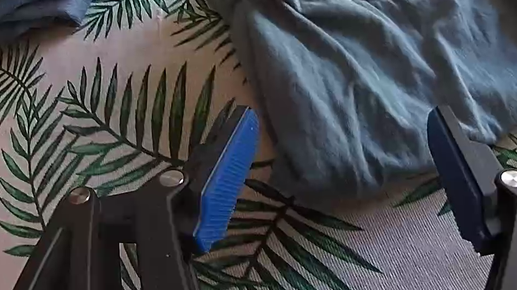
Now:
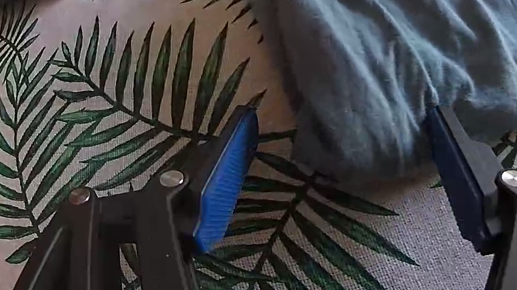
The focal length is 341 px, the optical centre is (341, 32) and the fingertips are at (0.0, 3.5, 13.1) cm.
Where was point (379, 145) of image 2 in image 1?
[337, 174]
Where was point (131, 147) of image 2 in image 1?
[136, 175]
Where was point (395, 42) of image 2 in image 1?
[354, 84]
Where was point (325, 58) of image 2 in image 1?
[292, 104]
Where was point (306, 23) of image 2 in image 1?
[277, 73]
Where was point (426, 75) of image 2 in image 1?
[389, 109]
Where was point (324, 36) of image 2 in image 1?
[291, 85]
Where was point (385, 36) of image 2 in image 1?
[346, 80]
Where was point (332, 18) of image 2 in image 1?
[300, 67]
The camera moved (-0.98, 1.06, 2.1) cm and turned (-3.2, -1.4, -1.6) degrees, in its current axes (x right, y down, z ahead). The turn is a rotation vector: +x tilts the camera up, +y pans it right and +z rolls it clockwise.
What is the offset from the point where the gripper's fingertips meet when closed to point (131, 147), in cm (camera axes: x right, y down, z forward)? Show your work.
In image 1: (136, 175)
Lens distortion: too large to triangulate
Depth by eye ~ 11.1 cm
Right of the camera ~ -8.4 cm
Down from the camera ~ 4.6 cm
From the fingertips = (right, down, depth) - fingertips = (-8.4, 4.6, 11.1) - (0.0, 3.5, 13.1) = (-8.4, 1.1, -2.0) cm
Between the fingers? no
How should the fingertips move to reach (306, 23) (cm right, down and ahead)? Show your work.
In image 1: (277, 73)
Lens distortion: small
Corrected for the turn = (277, 73) rotated by (3.2, 1.4, 1.6) degrees = (285, 52)
Disparity in y = 52 - 23 = 29 px
Pixels from centre = 52 - 32 = 20 px
Depth = (focal length * move down - pixels from centre * move ahead) / disparity = (341 * 1.06 - 20 * 2.1) / 29 = (361.46 - 42) / 29 = 319.46 / 29 = 11.0 cm
Right of the camera = (x - centre x) * depth / focal length = (306 - 341) * 11.0 / 341 = -1.1 cm
Down from the camera = (y - centre y) * depth / focal length = (23 - 32) * 11.0 / 341 = -0.3 cm
From the fingertips = (right, down, depth) - fingertips = (-1.1, -0.3, 11.0) - (0.0, 3.5, 13.1) = (-1.1, -3.8, -2.1) cm
Between the fingers? no
